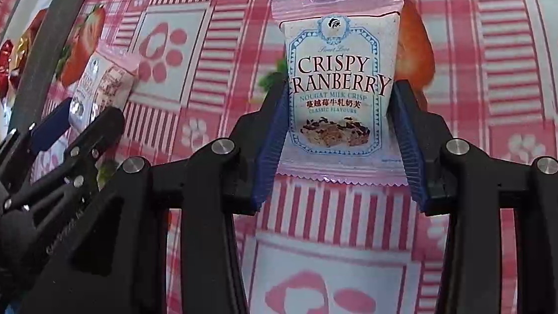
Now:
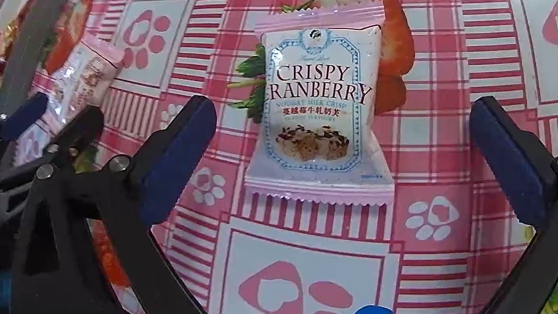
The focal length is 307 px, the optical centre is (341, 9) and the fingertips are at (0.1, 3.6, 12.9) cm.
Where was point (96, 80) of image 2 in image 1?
[114, 90]
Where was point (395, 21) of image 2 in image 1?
[415, 34]
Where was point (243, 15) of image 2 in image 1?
[262, 28]
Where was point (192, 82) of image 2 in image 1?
[213, 97]
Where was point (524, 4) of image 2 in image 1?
[541, 14]
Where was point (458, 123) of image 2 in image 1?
[478, 134]
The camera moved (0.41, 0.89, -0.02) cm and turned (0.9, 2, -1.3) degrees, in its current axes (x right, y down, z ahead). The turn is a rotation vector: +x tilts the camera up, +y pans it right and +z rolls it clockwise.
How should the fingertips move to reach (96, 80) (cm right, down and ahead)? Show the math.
Same point in image 1: (114, 90)
Lens distortion: too large to triangulate
Depth ≈ 14.6 cm
Right of the camera ≈ -15.7 cm
Down from the camera ≈ 4.5 cm
From the fingertips = (right, down, depth) - fingertips = (-15.7, 4.5, 14.6) - (0.1, 3.6, 12.9) = (-15.8, 0.9, 1.7) cm
Between the fingers? no
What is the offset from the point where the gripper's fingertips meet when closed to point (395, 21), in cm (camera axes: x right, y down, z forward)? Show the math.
Same point in image 1: (415, 34)
Lens distortion: small
With the camera's turn undone = (415, 34) rotated by (-0.9, -2, 1.3) degrees = (403, 40)
Shift in y = 40 - 21 = 19 px
Pixels from centre = 40 - 9 = 31 px
Depth = (focal length · move down - pixels from centre · move ahead) / shift = (307 · 0.89 - 31 · (-0.02)) / 19 = (273.23 - (-0.62)) / 19 = 273.85 / 19 = 14.4 cm
Right of the camera = (x - centre x) · depth / focal length = (395 - 341) · 14.4 / 307 = 2.5 cm
Down from the camera = (y - centre y) · depth / focal length = (21 - 9) · 14.4 / 307 = 0.6 cm
From the fingertips = (right, down, depth) - fingertips = (2.5, 0.6, 14.4) - (0.1, 3.6, 12.9) = (2.4, -3.0, 1.5) cm
Between the fingers? no
